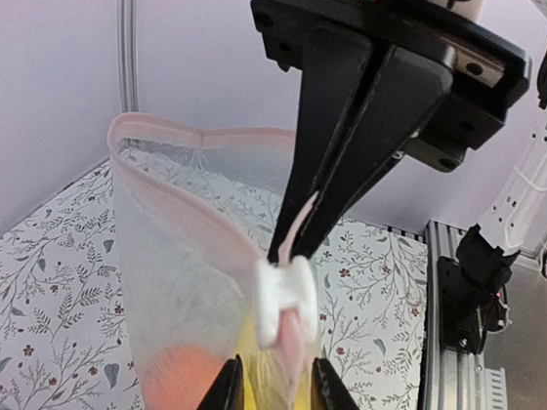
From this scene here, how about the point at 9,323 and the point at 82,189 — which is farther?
the point at 82,189

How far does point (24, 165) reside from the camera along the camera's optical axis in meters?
0.50

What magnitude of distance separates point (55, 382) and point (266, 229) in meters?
0.41

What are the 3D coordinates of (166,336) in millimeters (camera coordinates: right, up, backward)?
(-131, -160, -372)

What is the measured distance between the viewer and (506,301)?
1.566 feet

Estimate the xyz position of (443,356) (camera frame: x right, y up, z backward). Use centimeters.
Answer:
(24.1, -21.6, -39.7)

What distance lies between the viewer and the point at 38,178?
543 millimetres

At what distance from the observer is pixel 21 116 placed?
46.2 centimetres

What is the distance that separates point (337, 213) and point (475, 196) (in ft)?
2.10

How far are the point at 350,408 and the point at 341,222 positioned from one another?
1.861ft

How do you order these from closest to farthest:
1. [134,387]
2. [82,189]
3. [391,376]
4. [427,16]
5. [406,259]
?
[427,16], [134,387], [391,376], [406,259], [82,189]

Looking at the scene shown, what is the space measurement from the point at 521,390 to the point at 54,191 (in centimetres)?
90.9

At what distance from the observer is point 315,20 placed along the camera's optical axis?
95 mm

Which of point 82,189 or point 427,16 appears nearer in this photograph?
point 427,16

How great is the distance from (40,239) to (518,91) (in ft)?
2.06

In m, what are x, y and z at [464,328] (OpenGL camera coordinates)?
(0.287, -0.187, -0.422)

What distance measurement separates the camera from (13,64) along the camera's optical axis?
1.330ft

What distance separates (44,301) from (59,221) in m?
0.18

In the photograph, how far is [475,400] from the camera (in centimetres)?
33.7

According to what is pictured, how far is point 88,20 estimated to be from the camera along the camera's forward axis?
524 millimetres

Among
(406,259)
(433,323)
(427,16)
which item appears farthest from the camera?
(406,259)

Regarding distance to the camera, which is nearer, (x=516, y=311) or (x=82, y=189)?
(x=516, y=311)

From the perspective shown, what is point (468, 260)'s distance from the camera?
16.05 inches
